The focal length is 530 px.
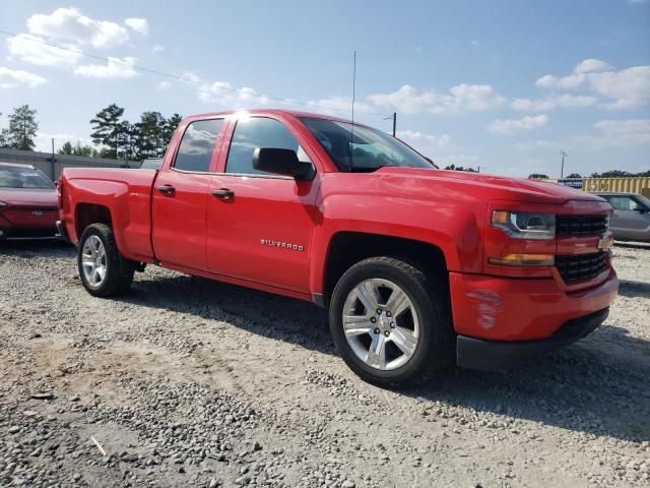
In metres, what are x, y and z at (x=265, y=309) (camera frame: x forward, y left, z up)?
(5.35, 0.60, -0.66)

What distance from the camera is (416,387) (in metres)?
3.38

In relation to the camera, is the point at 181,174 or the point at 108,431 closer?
the point at 108,431

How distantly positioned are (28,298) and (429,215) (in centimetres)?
444

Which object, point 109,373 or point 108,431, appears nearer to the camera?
point 108,431

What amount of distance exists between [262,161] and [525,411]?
2327 mm

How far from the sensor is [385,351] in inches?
136

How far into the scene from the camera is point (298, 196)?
3910mm

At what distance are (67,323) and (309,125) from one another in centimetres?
272

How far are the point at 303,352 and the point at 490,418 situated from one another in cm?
154

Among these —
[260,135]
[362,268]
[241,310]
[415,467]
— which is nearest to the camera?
[415,467]

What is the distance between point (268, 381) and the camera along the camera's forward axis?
352 cm

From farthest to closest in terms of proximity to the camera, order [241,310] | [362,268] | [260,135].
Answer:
[241,310] > [260,135] > [362,268]

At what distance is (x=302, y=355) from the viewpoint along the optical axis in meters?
4.06

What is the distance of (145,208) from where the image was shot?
5121 millimetres

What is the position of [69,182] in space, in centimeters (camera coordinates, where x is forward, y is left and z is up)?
(603, 290, 70)

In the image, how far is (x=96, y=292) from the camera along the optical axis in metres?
5.65

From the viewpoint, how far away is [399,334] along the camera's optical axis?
133 inches

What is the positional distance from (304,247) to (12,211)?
6763mm

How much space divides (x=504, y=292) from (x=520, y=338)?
29cm

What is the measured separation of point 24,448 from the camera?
2561mm

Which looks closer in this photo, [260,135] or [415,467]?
[415,467]

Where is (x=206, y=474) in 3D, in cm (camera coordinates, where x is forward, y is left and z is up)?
(242, 54, -105)
